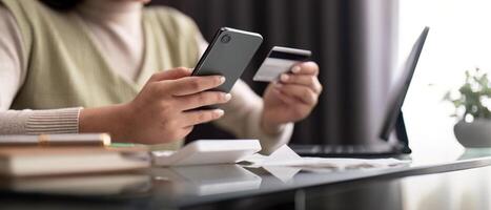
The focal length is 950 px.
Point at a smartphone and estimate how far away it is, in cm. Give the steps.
Pixel: (228, 56)
Endpoints: (192, 75), (254, 33)
Span in pixels = √((254 - 192)² + (75 - 33)²) = 75 px
True span ≈ 10.2 cm
Depth = focal length × true span / span in pixels = 950 × 10.2 / 75 = 129.2 cm
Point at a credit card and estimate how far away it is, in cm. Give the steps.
Pixel: (280, 63)
Endpoints: (252, 78), (308, 50)
Span in pixels = √((308 - 252)² + (78 - 50)²) = 63 px
True span ≈ 10.6 cm
Depth = focal length × true span / span in pixels = 950 × 10.6 / 63 = 159.8 cm
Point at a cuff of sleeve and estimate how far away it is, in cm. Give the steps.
Pixel: (54, 121)
Endpoints: (25, 125), (78, 118)
Span in pixels = √((78 - 25)² + (125 - 118)²) = 53 px
True span ≈ 8.0 cm
Depth = focal length × true span / span in pixels = 950 × 8.0 / 53 = 143.4 cm
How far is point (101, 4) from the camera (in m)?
1.848
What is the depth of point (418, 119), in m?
2.146
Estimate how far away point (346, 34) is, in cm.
230.8
